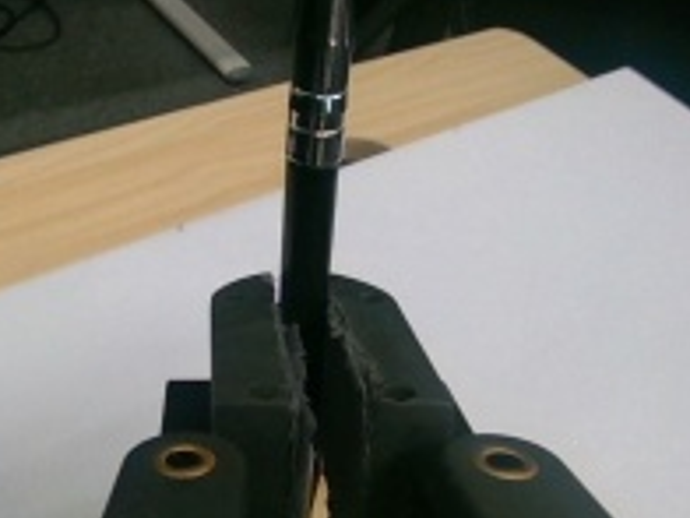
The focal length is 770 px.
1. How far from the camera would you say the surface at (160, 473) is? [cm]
6.8
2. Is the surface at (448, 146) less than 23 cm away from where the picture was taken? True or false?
false
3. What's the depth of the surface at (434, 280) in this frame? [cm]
37.9
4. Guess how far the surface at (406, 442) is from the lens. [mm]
80
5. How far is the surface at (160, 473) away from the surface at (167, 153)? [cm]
36.9
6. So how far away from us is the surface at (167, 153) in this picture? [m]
0.419
